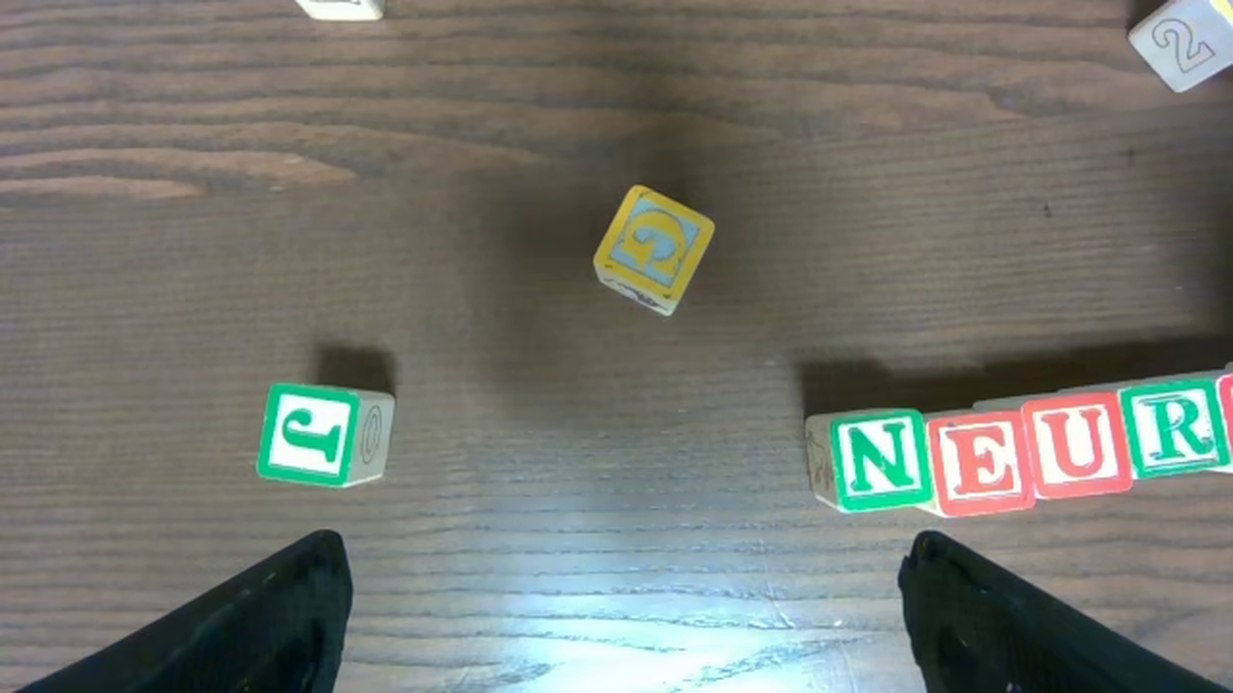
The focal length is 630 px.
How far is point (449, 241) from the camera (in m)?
0.233
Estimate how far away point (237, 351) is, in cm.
23.1
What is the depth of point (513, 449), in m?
0.225
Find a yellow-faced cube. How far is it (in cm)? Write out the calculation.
Location: (657, 239)
Opposite edges: (609, 228), (693, 270)
Span in pixels = √((693 - 609)² + (270 - 228)²) = 94 px
Real span ≈ 3.0 cm
Depth = focal length · real span / span in pixels = 630 · 3.0 / 94 = 20.1 cm
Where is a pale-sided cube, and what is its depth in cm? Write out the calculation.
Location: (328, 422)
Opposite edges: (320, 483), (331, 387)
Span in pixels = √((331 - 320)² + (483 - 387)²) = 97 px
Real span ≈ 3.0 cm
Depth = focal length · real span / span in pixels = 630 · 3.0 / 97 = 19.5 cm
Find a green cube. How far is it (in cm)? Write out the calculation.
Location: (1170, 410)
Opposite edges: (1168, 384), (1182, 472)
Span in pixels = √((1182 - 1168)² + (472 - 384)²) = 89 px
Real span ≈ 2.7 cm
Depth = focal length · real span / span in pixels = 630 · 2.7 / 89 = 19.1 cm
